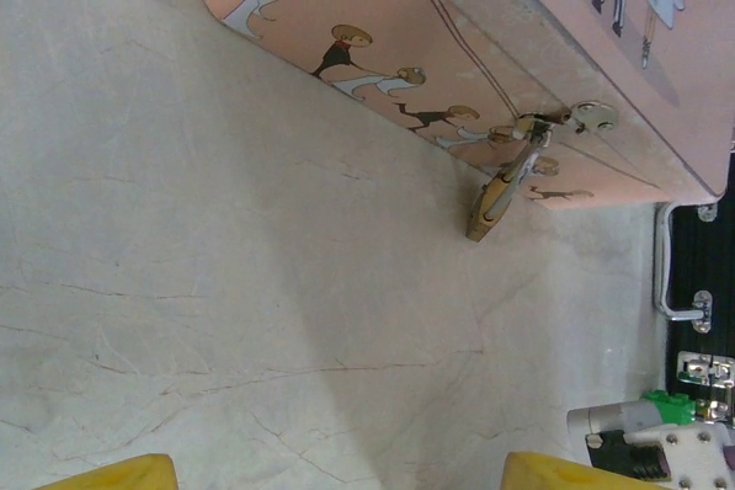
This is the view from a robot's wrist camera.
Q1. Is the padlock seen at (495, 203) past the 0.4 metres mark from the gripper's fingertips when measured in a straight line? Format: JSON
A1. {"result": false}

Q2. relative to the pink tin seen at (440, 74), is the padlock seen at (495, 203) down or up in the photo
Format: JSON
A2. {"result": "down"}

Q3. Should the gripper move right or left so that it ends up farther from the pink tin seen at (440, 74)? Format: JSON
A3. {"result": "left"}

